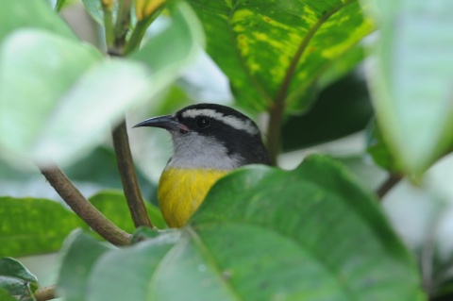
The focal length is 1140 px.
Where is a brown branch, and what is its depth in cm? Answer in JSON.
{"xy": [129, 176], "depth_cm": 32.7}
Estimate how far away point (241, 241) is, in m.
0.301
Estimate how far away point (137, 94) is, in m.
0.258
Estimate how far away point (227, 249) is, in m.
0.301
